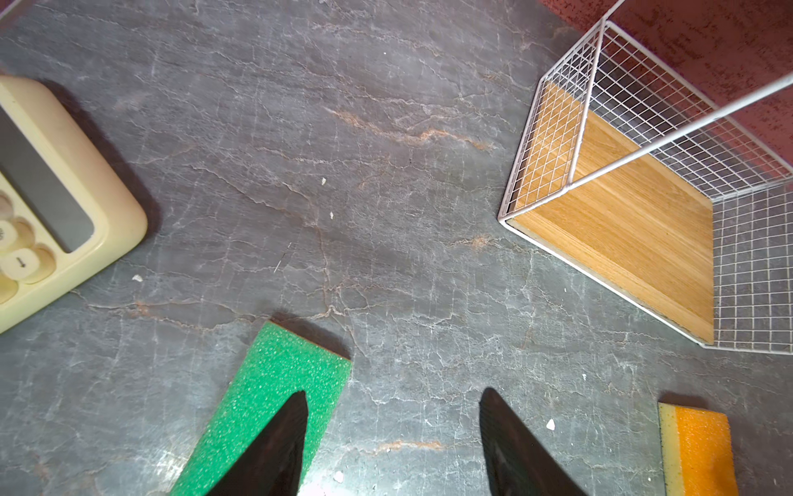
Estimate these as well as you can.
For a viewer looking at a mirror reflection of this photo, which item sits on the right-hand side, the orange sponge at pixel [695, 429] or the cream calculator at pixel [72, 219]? the cream calculator
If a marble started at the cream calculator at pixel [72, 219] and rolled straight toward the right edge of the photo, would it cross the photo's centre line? yes
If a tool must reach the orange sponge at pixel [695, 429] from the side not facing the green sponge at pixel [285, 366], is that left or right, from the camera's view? right
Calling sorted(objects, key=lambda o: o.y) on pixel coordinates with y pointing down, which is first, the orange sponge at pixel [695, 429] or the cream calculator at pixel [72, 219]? the cream calculator
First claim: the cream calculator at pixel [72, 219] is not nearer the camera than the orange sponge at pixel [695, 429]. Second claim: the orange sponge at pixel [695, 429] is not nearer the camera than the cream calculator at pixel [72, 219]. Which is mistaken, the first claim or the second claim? the first claim
